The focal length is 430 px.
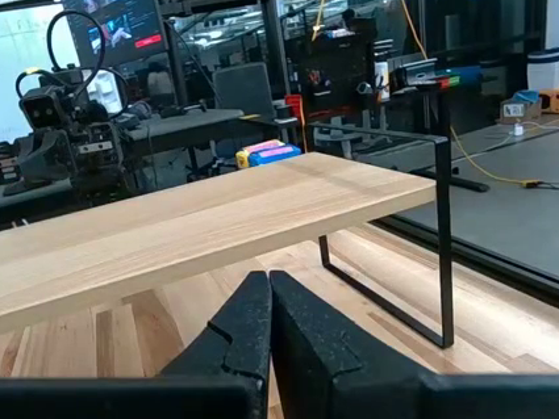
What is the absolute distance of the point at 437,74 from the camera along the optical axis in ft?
10.18

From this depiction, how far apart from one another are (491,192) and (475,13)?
2619 millimetres

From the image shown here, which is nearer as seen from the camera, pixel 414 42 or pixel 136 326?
pixel 136 326

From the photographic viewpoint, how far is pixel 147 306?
50.8cm

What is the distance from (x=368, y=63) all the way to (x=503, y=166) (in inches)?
65.36

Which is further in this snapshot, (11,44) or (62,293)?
(11,44)

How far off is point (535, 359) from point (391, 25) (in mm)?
4054

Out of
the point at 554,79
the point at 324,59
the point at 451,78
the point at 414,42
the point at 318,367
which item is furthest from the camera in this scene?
the point at 554,79

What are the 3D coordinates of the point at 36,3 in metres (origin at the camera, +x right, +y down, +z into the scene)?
(-1.867, -1.589, 3.080)

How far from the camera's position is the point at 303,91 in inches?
102.26

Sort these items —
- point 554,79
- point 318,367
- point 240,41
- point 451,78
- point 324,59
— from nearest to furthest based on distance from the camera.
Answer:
1. point 318,367
2. point 324,59
3. point 451,78
4. point 240,41
5. point 554,79

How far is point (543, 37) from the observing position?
16.989 feet

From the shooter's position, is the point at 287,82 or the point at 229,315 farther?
the point at 287,82

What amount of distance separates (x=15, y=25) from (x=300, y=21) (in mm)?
2233

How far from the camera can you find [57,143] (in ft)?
1.67

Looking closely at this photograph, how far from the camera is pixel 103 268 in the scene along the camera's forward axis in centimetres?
26.3

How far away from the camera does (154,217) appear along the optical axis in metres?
0.35

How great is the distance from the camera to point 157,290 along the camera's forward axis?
1.781 ft

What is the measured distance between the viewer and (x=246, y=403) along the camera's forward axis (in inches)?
1.36

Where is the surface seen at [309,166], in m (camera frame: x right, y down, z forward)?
(0.029, -0.043, 0.435)

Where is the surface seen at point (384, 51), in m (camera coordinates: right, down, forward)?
(0.645, -0.983, 2.747)

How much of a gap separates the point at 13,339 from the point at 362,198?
0.43 metres

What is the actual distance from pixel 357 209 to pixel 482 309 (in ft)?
0.67
